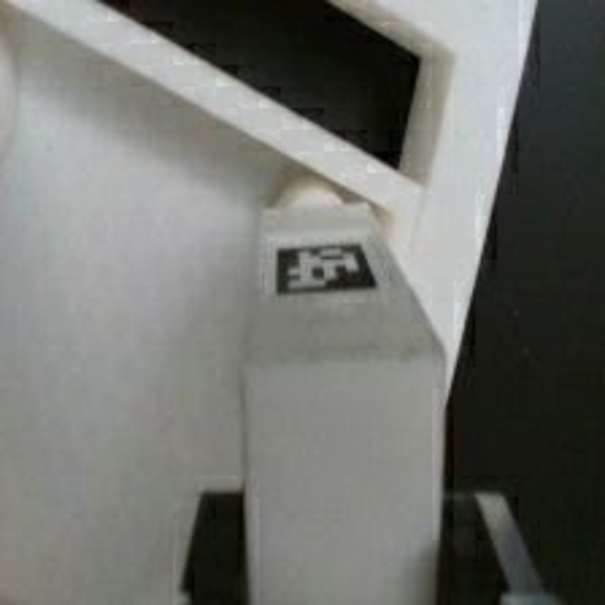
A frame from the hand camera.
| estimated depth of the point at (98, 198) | 0.143 m |
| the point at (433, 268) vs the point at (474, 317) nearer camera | The point at (433, 268) |
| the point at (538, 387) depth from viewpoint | 0.170 m |
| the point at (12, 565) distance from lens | 0.159 m |
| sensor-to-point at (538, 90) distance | 0.153 m |
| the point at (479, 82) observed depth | 0.121 m |
